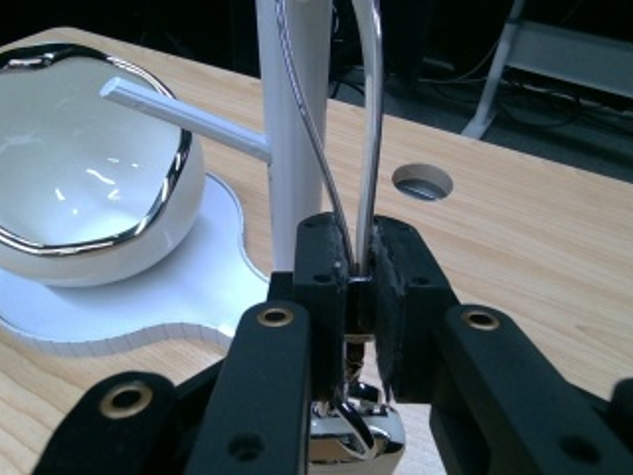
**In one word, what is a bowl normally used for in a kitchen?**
Serving

**dist the white stand post @ (291, 129) to the spot at pixel (74, 177)?**
20.5 cm

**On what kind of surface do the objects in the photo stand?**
They stand on a light wood-grain tabletop with a round hole in it.

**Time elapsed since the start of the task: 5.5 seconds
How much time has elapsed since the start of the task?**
5.5 seconds

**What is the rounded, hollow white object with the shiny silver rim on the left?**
It is a white bowl with a shiny silver rim.

